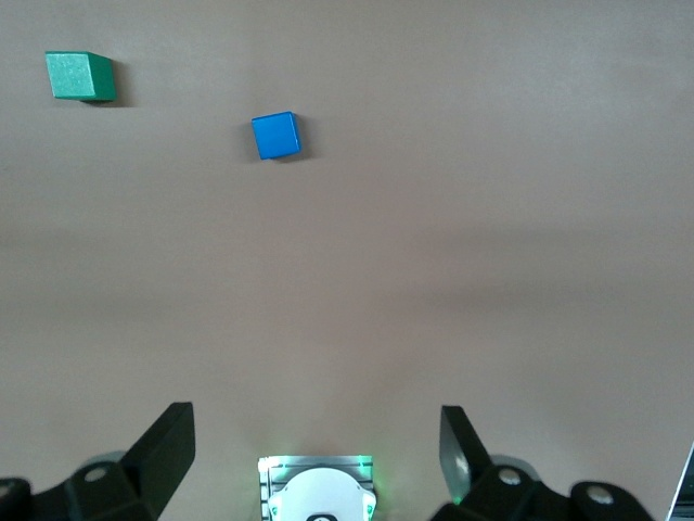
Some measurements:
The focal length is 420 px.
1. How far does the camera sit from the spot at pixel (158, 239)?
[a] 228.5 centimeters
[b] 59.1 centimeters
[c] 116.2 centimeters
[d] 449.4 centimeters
[b]
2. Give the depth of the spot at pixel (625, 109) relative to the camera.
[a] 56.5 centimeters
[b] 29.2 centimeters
[a]
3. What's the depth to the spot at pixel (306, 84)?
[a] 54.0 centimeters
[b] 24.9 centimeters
[a]
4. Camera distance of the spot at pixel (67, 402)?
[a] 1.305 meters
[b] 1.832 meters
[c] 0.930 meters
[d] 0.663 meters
[d]
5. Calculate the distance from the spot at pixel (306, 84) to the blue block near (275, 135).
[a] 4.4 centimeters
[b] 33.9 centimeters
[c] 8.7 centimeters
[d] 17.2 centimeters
[c]
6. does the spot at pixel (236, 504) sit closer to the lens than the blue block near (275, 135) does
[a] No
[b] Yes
[a]
